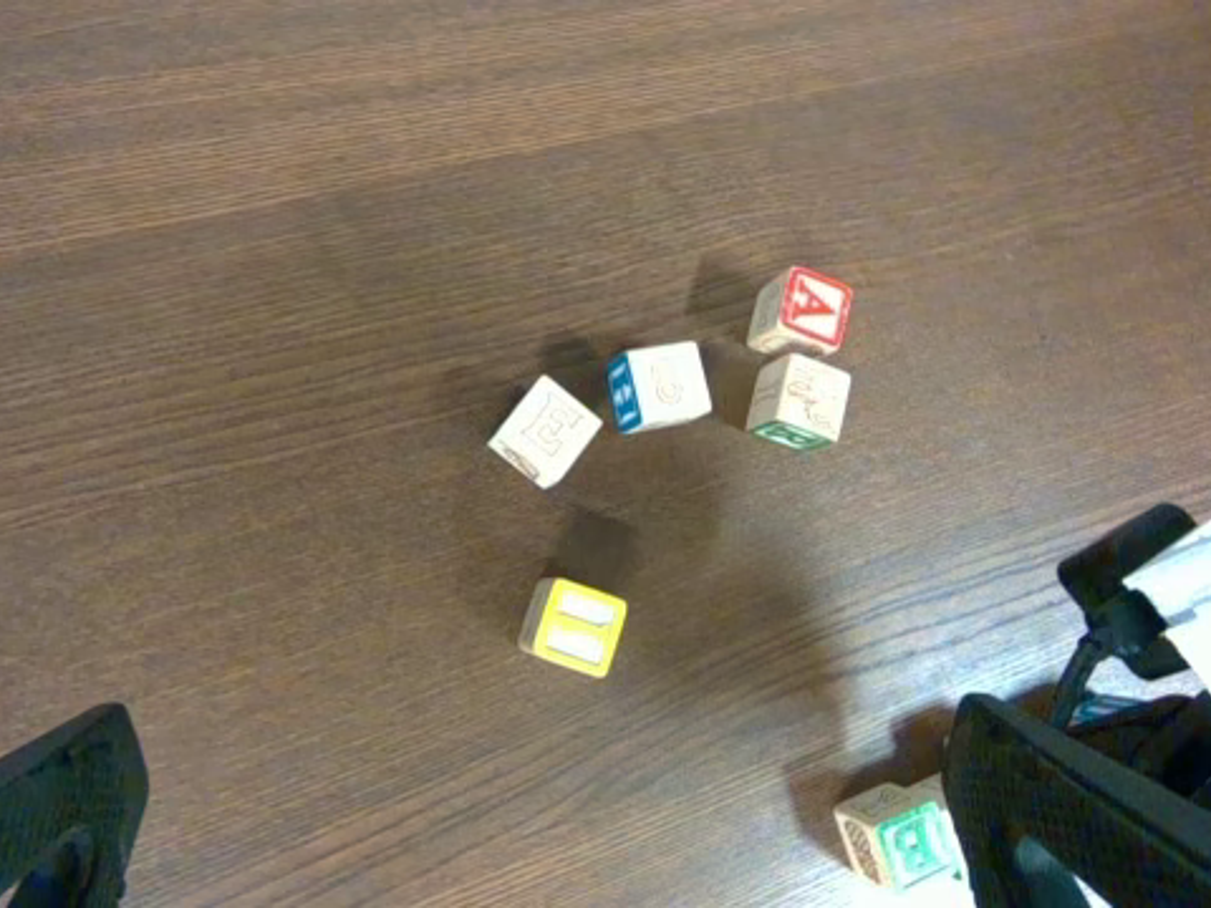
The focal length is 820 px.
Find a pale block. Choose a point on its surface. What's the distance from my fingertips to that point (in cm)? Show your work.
Where the fingertips would meet: pixel (542, 745), depth ≈ 9.5 cm
Pale block: pixel (803, 303), depth ≈ 35.0 cm
Ahead = object depth − fingertip depth = 35.0 − 9.5 = 25.5 cm
Right of the fingertips ≈ 10.9 cm
Down from the fingertips ≈ -9.9 cm
Distance = √(ahead² + right² + down²) = √(25.5² + 10.9² + (-9.9)²) = 29.4 cm
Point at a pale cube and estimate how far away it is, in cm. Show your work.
Location: (551, 427)
Edges: (519, 467), (573, 397)
Size in the image = √((573 − 519)² + (467 − 397)²) = 88 px
Physical size ≈ 3.4 cm
Depth = focal length × physical size / size in the image = 820 × 3.4 / 88 = 31.7 cm
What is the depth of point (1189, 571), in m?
0.223
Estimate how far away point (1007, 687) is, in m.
0.377
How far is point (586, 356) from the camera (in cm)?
35.8
